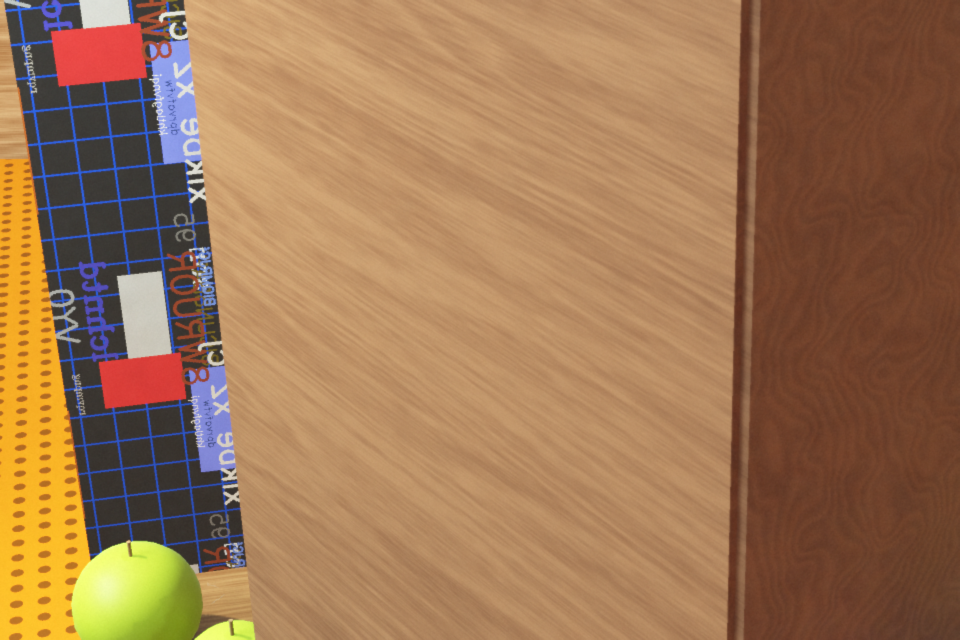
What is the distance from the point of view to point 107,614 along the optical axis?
123.2 centimetres

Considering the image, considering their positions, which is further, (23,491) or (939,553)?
(23,491)

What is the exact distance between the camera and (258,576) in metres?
1.113

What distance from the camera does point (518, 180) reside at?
780 mm

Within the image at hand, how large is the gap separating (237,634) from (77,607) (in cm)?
11.1

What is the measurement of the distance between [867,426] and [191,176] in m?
0.833

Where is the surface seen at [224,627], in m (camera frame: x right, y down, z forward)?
(-0.146, 0.176, 1.207)

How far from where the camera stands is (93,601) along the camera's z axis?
123.7cm

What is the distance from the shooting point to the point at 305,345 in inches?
38.45

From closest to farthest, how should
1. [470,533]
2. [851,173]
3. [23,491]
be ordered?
[851,173], [470,533], [23,491]

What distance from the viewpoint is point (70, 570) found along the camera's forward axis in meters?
2.595

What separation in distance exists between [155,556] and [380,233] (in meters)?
0.438

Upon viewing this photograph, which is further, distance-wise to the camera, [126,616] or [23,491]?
[23,491]

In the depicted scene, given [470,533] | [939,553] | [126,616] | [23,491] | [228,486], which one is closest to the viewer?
[939,553]

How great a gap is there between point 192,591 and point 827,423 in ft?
1.992

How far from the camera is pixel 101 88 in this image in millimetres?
1455

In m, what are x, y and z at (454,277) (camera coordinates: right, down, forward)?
(-0.010, -0.017, 0.842)

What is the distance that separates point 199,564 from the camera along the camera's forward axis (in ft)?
5.422

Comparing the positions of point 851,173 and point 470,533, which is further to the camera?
point 470,533

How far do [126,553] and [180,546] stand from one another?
0.390 m

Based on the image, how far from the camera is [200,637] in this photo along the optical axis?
1.207 m

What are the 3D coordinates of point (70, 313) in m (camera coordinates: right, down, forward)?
(-0.297, -0.005, 1.531)

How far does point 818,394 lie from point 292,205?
0.303 m
